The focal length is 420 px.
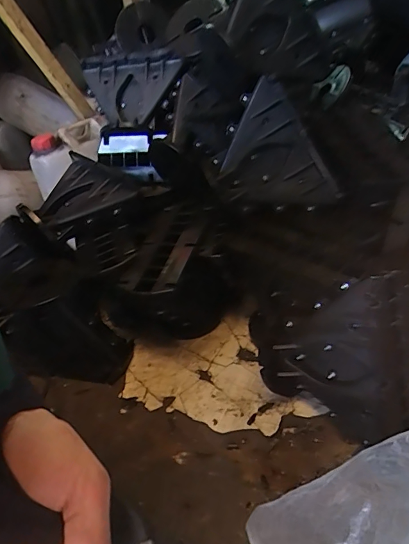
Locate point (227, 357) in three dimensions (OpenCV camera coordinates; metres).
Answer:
(0.036, 0.134, 0.662)

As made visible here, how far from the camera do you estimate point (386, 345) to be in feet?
1.48

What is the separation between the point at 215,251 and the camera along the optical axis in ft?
2.06

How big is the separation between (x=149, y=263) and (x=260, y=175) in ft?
0.74

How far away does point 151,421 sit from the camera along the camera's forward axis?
59.1 centimetres

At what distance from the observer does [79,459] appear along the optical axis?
0.757 feet

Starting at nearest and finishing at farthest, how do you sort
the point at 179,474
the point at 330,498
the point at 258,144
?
the point at 330,498 < the point at 179,474 < the point at 258,144

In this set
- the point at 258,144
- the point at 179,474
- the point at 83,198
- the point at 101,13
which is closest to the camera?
the point at 179,474

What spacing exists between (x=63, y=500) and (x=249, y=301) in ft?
1.75

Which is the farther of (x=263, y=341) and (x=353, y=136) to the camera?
(x=353, y=136)

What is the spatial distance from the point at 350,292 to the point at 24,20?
0.79m

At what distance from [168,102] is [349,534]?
2.577 ft

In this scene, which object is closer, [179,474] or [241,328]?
[179,474]

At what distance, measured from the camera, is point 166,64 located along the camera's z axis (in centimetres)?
83.1

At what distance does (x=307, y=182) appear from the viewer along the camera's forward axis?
0.66 m

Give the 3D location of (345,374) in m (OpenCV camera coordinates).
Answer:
(0.171, 0.124, 0.513)

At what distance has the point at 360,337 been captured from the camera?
18.36 inches

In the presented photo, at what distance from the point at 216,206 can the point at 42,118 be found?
53.5 centimetres

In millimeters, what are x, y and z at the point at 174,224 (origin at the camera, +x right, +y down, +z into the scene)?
(-50, -79, 699)

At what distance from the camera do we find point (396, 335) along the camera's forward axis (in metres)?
0.46

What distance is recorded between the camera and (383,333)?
1.459 feet

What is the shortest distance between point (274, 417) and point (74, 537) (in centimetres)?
39.1

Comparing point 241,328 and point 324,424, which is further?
point 241,328
